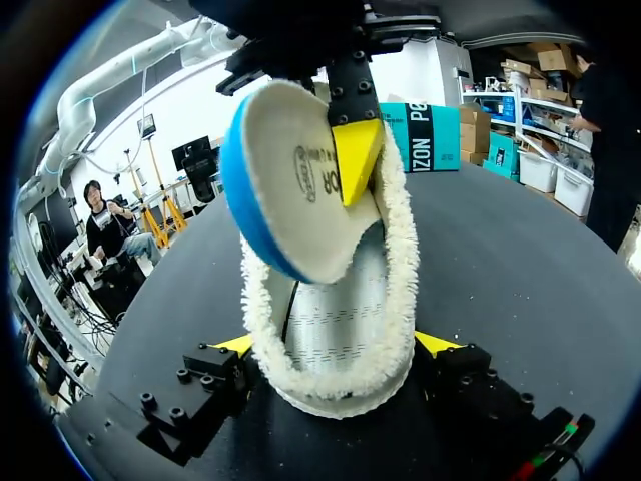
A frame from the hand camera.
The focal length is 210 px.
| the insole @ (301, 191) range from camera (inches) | 2 |
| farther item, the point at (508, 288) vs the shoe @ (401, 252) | point at (508, 288) |
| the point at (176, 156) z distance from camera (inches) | 85 |
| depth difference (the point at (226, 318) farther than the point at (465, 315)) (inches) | 1 |
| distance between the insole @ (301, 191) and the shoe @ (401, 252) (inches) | 2 |
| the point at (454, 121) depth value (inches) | 13 |
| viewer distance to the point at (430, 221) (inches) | 8 |
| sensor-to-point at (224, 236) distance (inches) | 10 |
